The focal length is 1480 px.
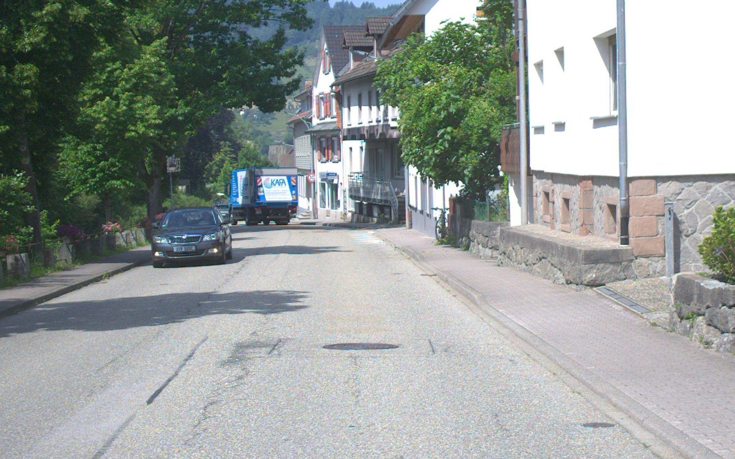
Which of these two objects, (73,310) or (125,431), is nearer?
(125,431)

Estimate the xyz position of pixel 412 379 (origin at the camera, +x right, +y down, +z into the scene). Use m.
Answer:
(0.39, 1.31, 12.95)

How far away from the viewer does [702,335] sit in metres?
14.8

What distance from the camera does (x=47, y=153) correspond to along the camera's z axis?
3878 centimetres

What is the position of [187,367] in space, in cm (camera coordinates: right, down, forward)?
(-168, 128, 1376)

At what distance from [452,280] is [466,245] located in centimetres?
1269

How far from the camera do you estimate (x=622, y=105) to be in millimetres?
23790

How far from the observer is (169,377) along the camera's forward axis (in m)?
13.0

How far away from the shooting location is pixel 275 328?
1807 centimetres

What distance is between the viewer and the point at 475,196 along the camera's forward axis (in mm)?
41385

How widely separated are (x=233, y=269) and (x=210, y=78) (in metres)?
34.1

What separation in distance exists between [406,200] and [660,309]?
174 feet

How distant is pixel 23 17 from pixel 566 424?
2665 cm

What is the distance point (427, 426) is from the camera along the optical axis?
10.3m

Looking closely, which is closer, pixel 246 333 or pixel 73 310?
pixel 246 333

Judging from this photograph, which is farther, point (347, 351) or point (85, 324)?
point (85, 324)

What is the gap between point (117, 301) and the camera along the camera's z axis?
956 inches

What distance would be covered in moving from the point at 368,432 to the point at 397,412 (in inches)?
40.8

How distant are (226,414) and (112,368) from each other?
3448 mm

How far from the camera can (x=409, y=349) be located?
15.5 metres

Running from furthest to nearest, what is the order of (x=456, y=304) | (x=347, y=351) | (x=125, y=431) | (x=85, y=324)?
(x=456, y=304) → (x=85, y=324) → (x=347, y=351) → (x=125, y=431)

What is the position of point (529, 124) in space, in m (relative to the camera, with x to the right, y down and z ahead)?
(3.60, -2.32, 32.72)

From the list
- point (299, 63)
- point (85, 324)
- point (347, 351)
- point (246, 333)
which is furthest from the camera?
point (299, 63)
